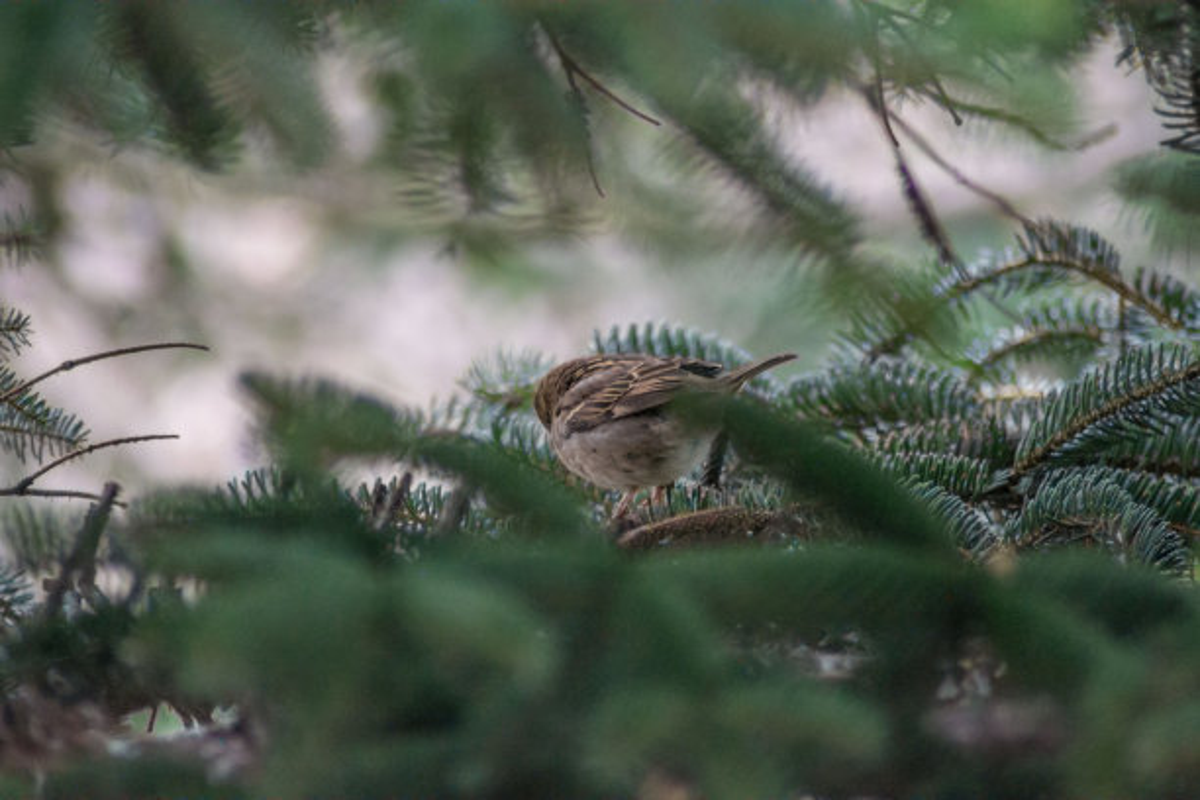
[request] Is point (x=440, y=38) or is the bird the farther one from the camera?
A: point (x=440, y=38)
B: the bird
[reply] B: the bird
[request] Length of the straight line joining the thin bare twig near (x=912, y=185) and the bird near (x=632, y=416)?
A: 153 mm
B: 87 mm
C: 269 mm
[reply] C: 269 mm
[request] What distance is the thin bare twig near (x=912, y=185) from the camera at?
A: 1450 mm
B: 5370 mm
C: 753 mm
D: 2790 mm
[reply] C: 753 mm
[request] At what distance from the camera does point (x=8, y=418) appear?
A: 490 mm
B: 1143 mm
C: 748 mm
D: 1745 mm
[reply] C: 748 mm
